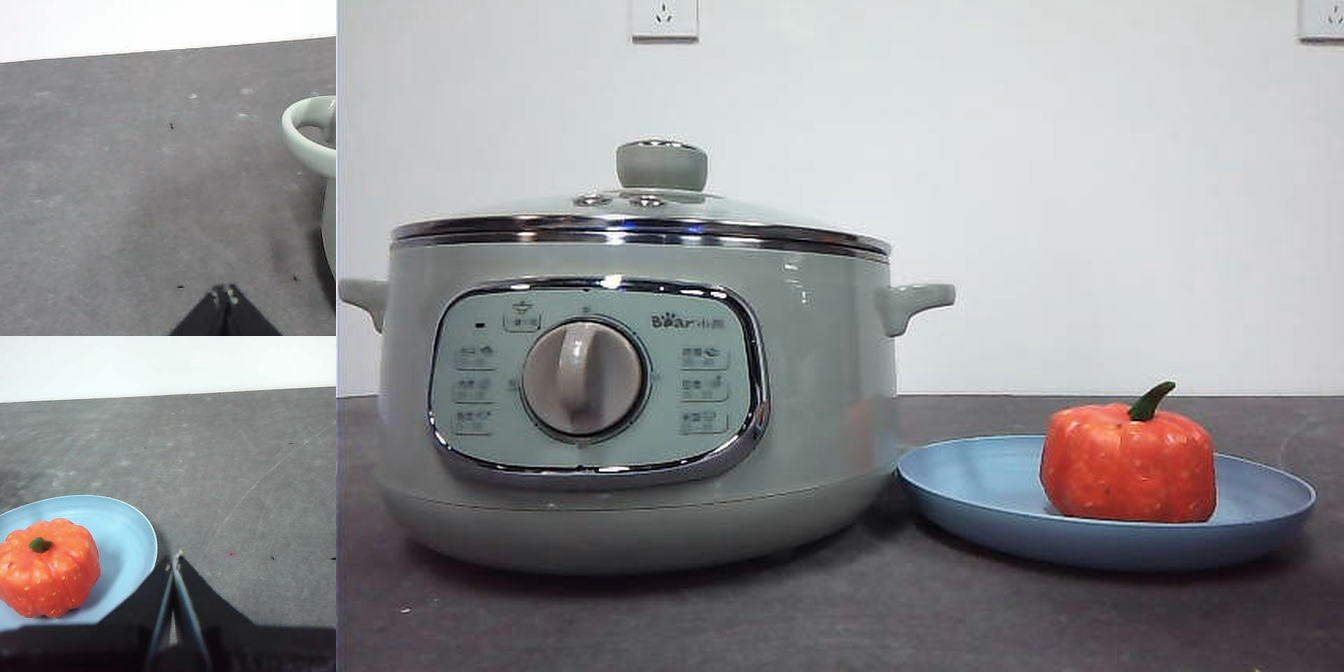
[request] From this vantage point, how far off is the surface at [295, 29]?
[reply] 756 mm
[request] quick q: the surface at [4, 93] farther from cam than the surface at [35, 236]?
[reply] yes
[request] Can you see whether the surface at [66, 220] or the surface at [26, 10] is farther from the camera?
[reply] the surface at [26, 10]
[request] Find the distance between the surface at [231, 243] and the camera.
[reply] 337 mm
[request] Let me know the depth of the surface at [204, 224].
[reply] 360 mm
